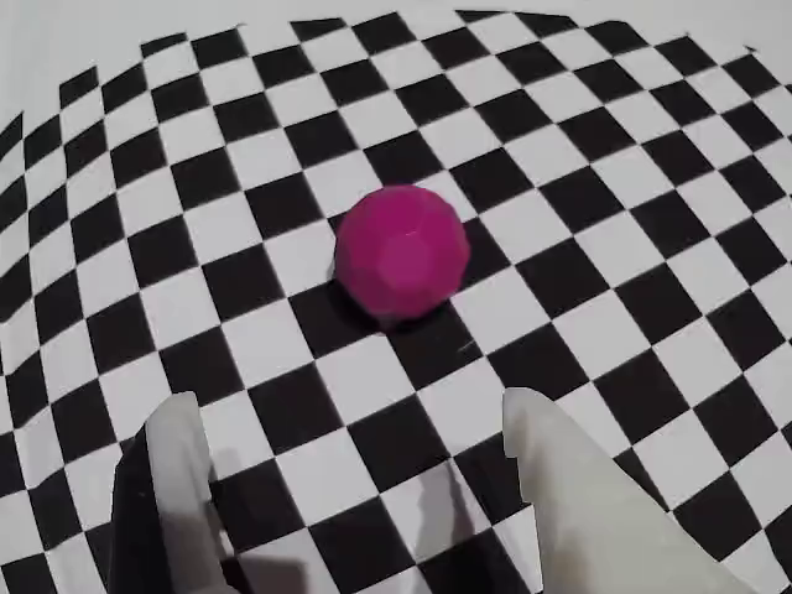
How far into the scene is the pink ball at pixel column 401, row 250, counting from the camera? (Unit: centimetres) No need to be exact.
16 cm
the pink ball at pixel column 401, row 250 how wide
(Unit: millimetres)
34 mm
